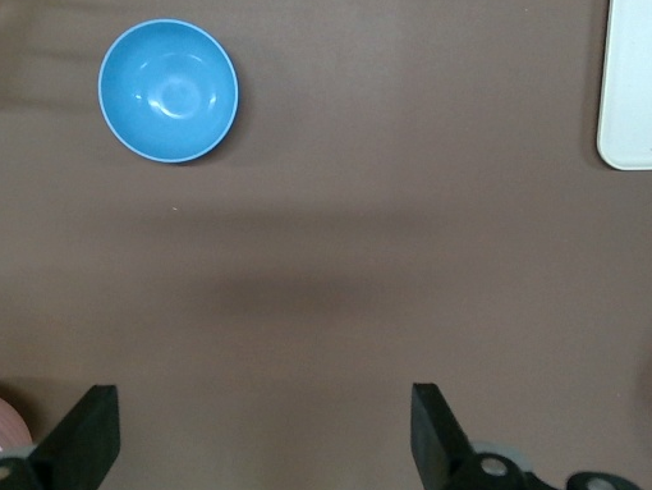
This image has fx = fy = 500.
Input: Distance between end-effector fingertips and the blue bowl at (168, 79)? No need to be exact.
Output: 42cm
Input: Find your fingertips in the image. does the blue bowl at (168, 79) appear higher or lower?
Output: higher
